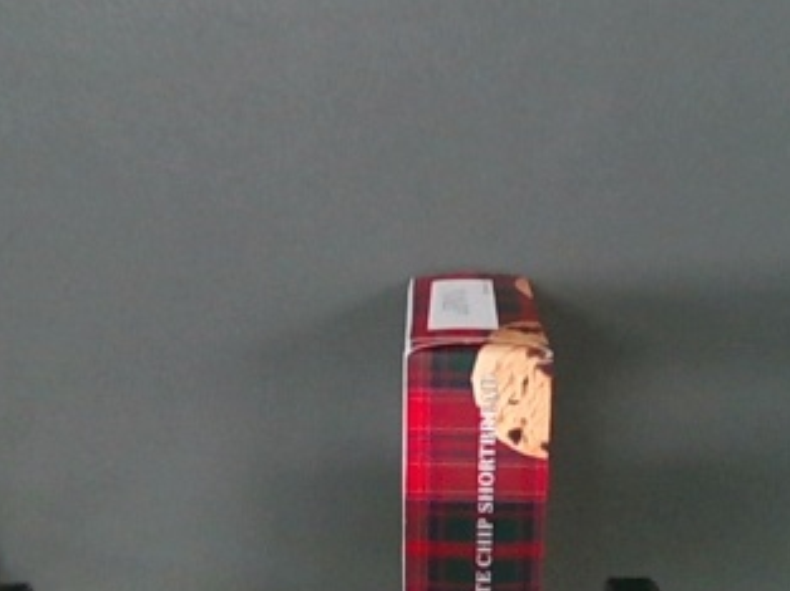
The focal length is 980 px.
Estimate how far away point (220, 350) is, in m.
0.347
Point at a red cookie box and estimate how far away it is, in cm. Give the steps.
Pixel: (476, 589)
Edge pixels: (403, 568), (542, 568)
Size in the image = 542 - 403 = 139 px
Real size ~ 3.8 cm
Depth = focal length * real size / size in the image = 980 * 3.8 / 139 = 26.8 cm
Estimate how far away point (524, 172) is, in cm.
33.0
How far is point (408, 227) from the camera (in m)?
0.335
